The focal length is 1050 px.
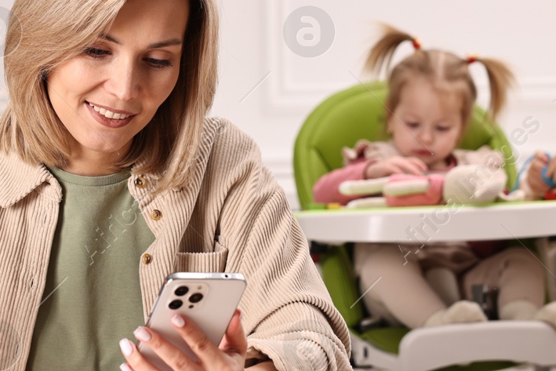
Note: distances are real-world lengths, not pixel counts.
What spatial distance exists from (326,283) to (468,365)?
44 cm

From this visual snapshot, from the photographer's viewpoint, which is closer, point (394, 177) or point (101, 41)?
point (101, 41)

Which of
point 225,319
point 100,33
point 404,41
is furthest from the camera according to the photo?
point 404,41

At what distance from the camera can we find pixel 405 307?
278 centimetres

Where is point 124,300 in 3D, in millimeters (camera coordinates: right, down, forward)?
(-230, 173, 1562)

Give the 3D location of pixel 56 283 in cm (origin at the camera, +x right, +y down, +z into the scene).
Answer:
(-33, 15, 154)

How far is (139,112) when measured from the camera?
58.0 inches

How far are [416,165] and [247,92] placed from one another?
933 mm

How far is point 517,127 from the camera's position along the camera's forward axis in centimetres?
371

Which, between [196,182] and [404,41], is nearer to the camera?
[196,182]

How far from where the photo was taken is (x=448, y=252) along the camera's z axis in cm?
291

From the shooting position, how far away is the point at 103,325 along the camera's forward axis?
1555 mm

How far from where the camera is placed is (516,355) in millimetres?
2700

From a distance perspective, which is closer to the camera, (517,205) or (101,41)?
(101,41)

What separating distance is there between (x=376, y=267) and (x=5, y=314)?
4.65ft

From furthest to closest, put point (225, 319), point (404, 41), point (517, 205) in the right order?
point (404, 41) → point (517, 205) → point (225, 319)

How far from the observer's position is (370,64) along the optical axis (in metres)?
3.17

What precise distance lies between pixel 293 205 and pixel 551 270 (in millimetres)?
986

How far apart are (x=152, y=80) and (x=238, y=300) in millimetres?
437

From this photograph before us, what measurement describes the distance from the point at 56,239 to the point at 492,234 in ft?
4.11

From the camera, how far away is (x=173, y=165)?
1.56m

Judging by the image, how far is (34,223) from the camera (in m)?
1.53

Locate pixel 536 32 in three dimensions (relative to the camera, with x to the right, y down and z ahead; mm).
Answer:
(874, -521, 3727)
